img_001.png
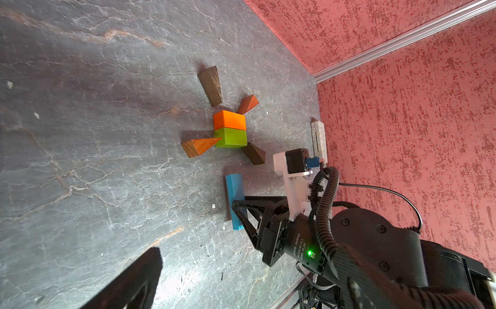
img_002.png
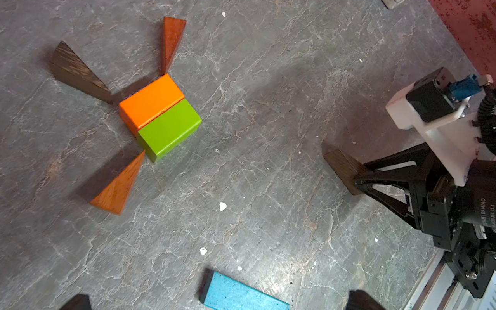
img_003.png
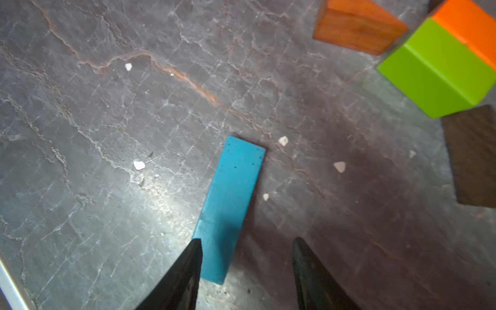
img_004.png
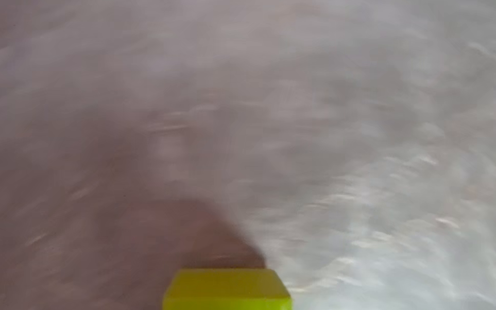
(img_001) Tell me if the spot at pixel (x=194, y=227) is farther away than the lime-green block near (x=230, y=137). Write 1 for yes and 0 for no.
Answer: 0
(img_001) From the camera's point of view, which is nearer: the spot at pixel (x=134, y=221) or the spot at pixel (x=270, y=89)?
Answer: spot at pixel (x=134, y=221)
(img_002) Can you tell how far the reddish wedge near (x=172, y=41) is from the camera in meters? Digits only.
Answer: 0.279
